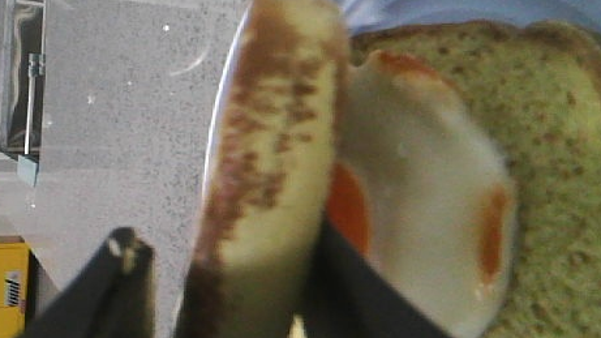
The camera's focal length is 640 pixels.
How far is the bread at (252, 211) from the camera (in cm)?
10.1
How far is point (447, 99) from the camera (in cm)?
15.6
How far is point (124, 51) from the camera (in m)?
0.534
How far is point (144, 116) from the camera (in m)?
0.474
